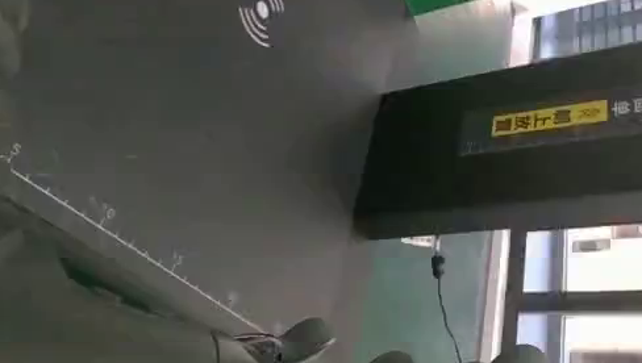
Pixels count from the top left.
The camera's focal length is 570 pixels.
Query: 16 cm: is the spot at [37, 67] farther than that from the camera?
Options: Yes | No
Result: Yes
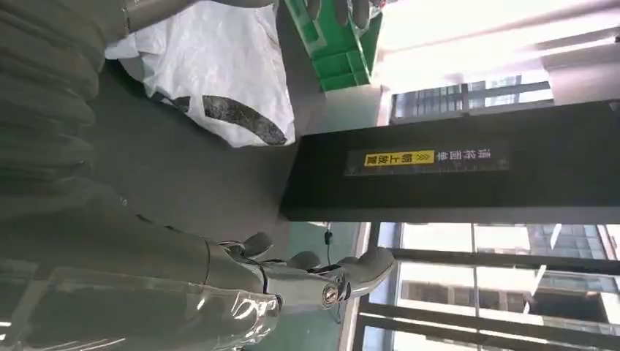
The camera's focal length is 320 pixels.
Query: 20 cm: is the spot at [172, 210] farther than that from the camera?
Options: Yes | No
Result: Yes
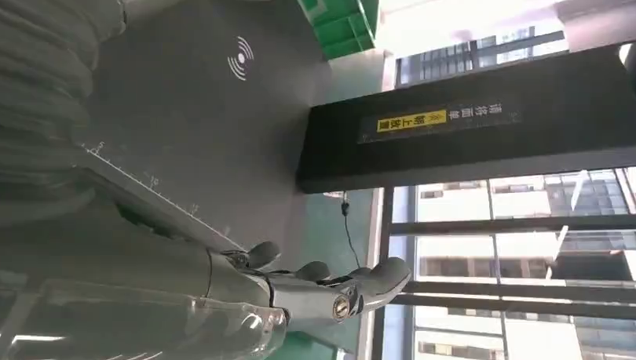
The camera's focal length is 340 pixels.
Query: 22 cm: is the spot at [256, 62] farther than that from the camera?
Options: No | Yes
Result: Yes
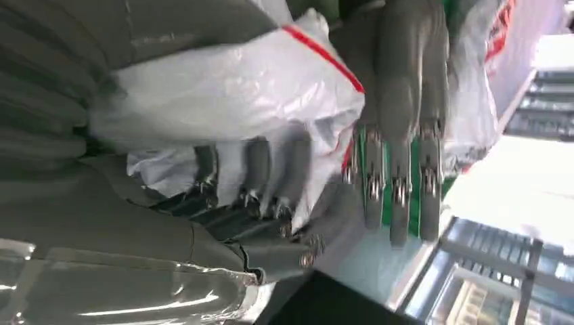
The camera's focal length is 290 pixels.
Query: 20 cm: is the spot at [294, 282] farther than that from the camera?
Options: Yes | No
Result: Yes
